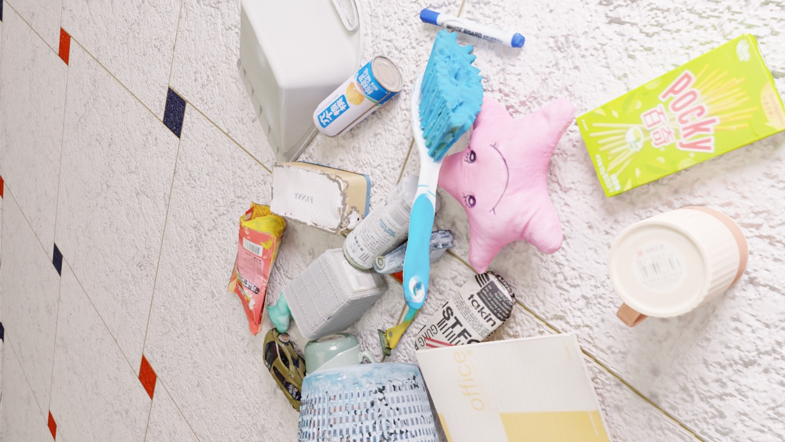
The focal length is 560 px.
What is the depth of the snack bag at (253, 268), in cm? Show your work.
Opposite edges: (278, 215), (251, 333)
Real size ~ 20.6 cm
Size in the image = sqrt((278 - 251)**2 + (333 - 215)**2) = 121 px
Distance = focal length * real size / size in the image = 560 * 20.6 / 121 = 95.3 cm
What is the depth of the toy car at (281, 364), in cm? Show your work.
Opposite edges: (273, 328), (299, 410)
Real size ~ 14.4 cm
Size in the image = sqrt((299 - 273)**2 + (410 - 328)**2) = 86 px
Distance = focal length * real size / size in the image = 560 * 14.4 / 86 = 93.8 cm
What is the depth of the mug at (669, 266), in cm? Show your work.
Opposite edges: (609, 279), (746, 242)
Real size ~ 12.0 cm
Size in the image = sqrt((746 - 609)**2 + (279 - 242)**2) = 142 px
Distance = focal length * real size / size in the image = 560 * 12.0 / 142 = 47.3 cm
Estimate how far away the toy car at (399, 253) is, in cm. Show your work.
Opposite edges: (373, 268), (453, 237)
Real size ~ 10.9 cm
Size in the image = sqrt((453 - 373)**2 + (268 - 237)**2) = 86 px
Distance = focal length * real size / size in the image = 560 * 10.9 / 86 = 71.0 cm
